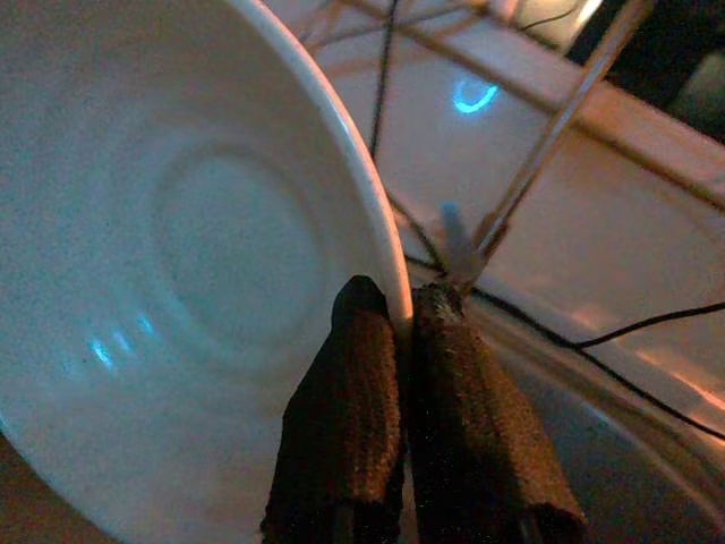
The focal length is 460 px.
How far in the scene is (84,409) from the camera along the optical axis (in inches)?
6.26

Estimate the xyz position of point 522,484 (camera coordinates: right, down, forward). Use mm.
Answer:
(20, 26, 54)

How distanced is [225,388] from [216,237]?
54mm

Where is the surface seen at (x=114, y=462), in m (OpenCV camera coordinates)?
(-0.083, 0.066, 0.154)

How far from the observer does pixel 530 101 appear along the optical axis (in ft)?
1.315

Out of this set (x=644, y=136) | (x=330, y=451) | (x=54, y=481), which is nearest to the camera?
(x=330, y=451)

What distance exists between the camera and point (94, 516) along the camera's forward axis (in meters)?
0.147

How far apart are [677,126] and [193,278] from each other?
402 mm

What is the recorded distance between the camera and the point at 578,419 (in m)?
0.378

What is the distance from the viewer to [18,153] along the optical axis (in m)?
0.137

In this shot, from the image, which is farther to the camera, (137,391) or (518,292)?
(518,292)

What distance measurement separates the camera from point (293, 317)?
0.456 feet

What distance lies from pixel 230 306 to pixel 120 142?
0.061m

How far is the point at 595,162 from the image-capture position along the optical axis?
1.372 feet

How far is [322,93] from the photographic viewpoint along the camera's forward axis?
6.8 centimetres

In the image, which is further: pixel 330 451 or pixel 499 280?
pixel 499 280

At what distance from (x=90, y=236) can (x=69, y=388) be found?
2.14 inches

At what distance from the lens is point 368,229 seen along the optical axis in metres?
0.075

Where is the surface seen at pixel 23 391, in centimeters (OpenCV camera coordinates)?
(-11.5, 4.2, 15.5)

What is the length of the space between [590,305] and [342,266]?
1.354 ft

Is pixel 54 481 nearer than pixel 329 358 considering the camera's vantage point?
No

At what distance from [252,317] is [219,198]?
0.130ft

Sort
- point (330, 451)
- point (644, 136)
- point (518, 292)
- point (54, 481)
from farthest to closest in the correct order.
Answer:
1. point (518, 292)
2. point (644, 136)
3. point (54, 481)
4. point (330, 451)
